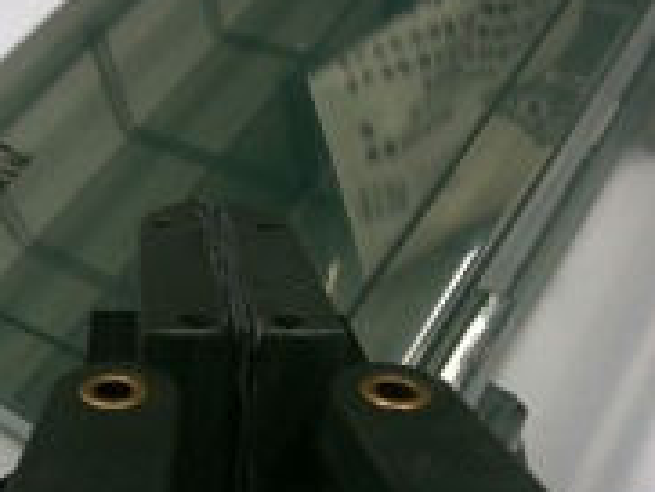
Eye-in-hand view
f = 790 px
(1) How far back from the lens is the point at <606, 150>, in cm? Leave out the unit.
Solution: 16.8
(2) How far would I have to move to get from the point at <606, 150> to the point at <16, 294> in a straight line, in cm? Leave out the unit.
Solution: 14.2
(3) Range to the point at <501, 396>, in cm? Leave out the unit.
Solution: 12.6
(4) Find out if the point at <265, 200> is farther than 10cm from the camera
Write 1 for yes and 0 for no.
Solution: 1
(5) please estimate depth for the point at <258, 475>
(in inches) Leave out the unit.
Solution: 3.5
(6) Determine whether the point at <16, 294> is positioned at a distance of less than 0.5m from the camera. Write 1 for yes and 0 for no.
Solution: 1
